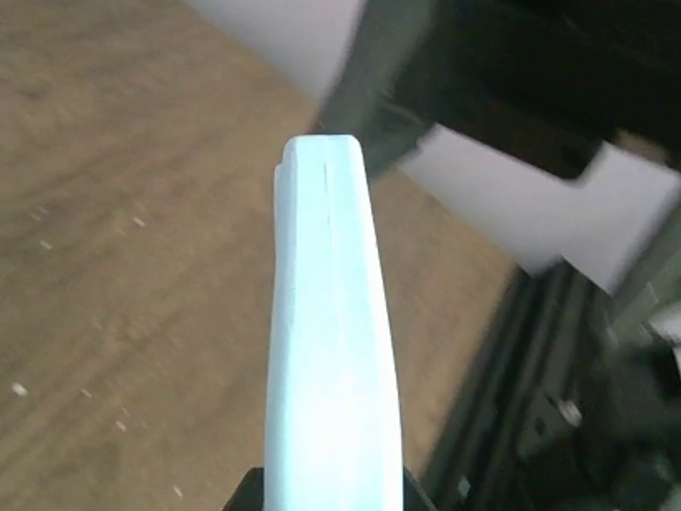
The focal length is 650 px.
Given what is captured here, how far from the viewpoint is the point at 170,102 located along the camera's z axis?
1.881ft

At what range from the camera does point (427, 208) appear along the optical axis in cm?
66.1

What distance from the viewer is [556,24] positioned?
0.584 feet

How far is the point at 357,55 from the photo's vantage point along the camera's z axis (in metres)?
0.166

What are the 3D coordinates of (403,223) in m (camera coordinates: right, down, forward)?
(0.060, -0.030, 0.626)

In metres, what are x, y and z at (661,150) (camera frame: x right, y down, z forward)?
(0.089, -0.029, 0.183)

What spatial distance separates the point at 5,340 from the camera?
36.4 cm

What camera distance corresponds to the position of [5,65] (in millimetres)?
505

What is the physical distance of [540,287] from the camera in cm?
67.5

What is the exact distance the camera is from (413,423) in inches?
18.52

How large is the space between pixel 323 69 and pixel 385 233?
23.6 cm

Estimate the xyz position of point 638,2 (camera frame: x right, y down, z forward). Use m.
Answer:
(0.070, -0.059, 0.155)

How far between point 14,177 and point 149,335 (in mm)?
149

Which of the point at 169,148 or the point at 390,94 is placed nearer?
the point at 390,94

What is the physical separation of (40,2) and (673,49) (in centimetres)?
57.4

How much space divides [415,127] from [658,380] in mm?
268

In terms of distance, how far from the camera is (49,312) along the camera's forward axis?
388 millimetres

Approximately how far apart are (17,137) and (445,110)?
37.1 cm

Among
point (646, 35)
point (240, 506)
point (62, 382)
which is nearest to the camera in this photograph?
point (240, 506)

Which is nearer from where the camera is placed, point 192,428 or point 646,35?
point 646,35

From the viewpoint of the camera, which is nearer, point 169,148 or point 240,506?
point 240,506

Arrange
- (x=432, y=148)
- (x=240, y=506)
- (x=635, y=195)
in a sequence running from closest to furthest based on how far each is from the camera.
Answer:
(x=240, y=506)
(x=635, y=195)
(x=432, y=148)

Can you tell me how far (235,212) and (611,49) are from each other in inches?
15.28
